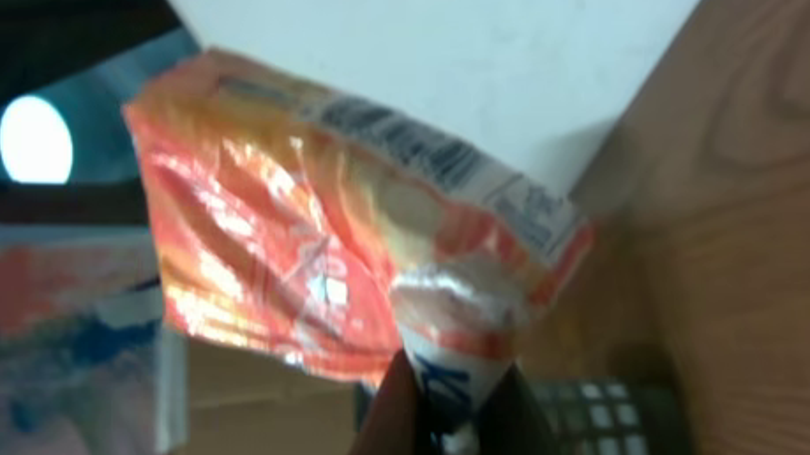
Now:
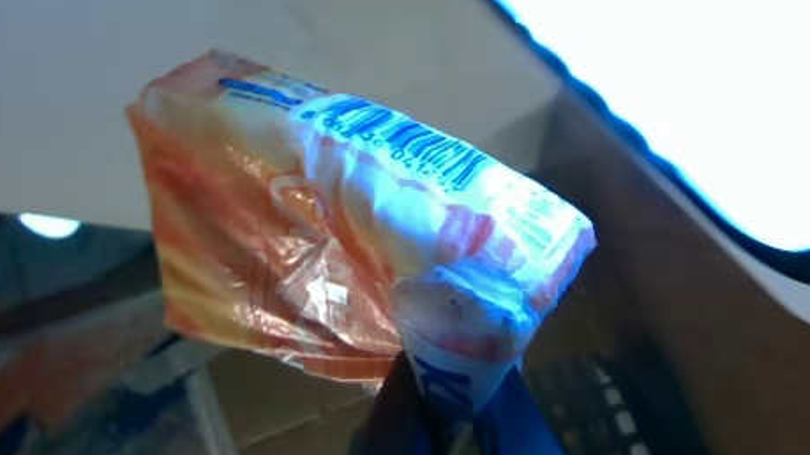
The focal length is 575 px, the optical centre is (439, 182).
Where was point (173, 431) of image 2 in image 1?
[129, 373]
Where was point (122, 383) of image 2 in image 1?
[93, 311]
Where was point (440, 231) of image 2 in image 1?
moved
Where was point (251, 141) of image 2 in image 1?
moved
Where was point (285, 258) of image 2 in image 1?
moved
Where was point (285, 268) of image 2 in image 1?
moved
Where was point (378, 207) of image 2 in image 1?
moved
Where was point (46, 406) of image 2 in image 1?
[7, 313]
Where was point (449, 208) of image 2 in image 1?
moved
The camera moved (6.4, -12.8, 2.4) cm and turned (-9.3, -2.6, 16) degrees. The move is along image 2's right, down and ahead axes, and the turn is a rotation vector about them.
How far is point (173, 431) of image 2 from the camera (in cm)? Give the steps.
Match in image 1: (129, 373)
Lens distortion: small
With the camera's turn undone = (129, 373) rotated by (9.3, 2.6, -16) degrees = (223, 340)
Parallax in y = 340 - 431 = -91 px
Pixels from centre = 340 - 182 = 158 px
Depth = (focal length · move down - pixels from centre · move ahead) / parallax = (575 · (-12.8) - 158 · 2.4) / (-91) = (-7360 - 379.2) / (-91) = -7739.2 / (-91) = 85.0 cm
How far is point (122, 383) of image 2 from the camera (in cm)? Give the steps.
Match in image 1: (93, 311)
Lens distortion: small
With the camera's turn undone = (93, 311) rotated by (9.3, 2.6, -16) degrees = (172, 296)
Parallax in y = 296 - 383 = -87 px
Pixels from centre = 296 - 182 = 114 px
Depth = (focal length · move down - pixels from centre · move ahead) / parallax = (575 · (-12.8) - 114 · 2.4) / (-87) = (-7360 - 273.6) / (-87) = -7633.6 / (-87) = 87.7 cm
